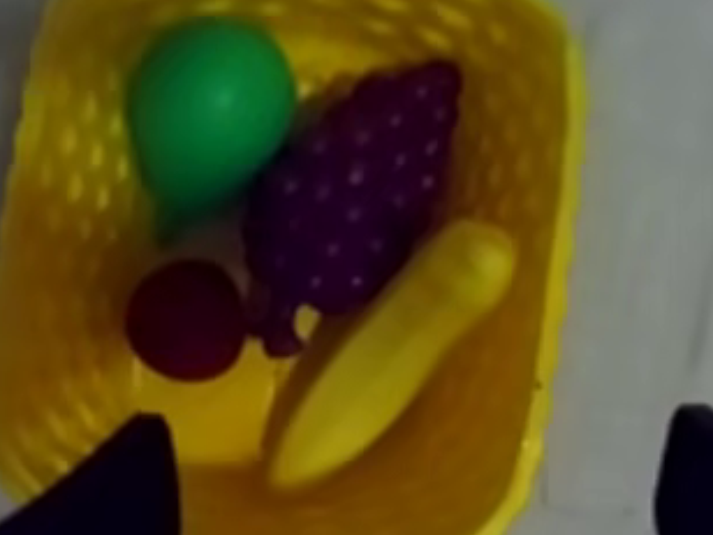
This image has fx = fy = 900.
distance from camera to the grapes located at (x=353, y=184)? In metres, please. Approximately 0.339 metres.
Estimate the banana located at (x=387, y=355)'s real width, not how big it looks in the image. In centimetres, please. Approximately 3.4 centimetres.
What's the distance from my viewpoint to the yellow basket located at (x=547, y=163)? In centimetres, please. Approximately 30.7 centimetres.
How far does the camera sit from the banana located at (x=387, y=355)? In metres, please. Approximately 0.329 metres.
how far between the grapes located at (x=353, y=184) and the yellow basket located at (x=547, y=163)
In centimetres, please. Approximately 7.6 centimetres.
